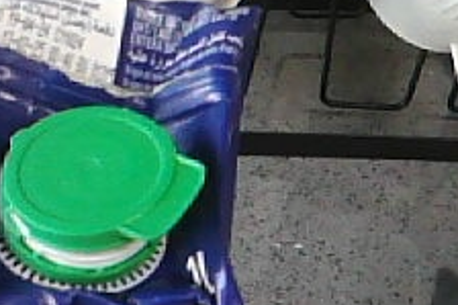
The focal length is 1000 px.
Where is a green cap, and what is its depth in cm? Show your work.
Location: (99, 185)
Endpoints: (27, 265), (145, 116)
Size in pixels = √((145 − 27)² + (265 − 116)²) = 190 px
Actual size ≈ 3.2 cm
Distance from the camera = focal length × actual size / size in pixels = 1000 × 3.2 / 190 = 16.8 cm
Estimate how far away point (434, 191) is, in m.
0.46
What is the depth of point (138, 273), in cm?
17.3
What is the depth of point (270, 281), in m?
0.41
